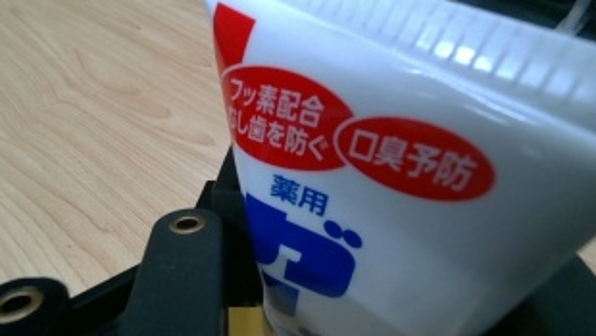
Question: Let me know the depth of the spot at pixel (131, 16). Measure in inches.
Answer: 16.4 in.

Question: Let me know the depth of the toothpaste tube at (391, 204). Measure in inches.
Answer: 2.2 in.

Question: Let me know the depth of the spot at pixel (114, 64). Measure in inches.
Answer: 14.6 in.

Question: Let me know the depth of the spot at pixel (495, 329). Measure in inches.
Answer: 2.7 in.

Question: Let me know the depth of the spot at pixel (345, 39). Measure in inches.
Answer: 1.9 in.

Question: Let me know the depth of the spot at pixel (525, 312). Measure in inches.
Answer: 2.5 in.

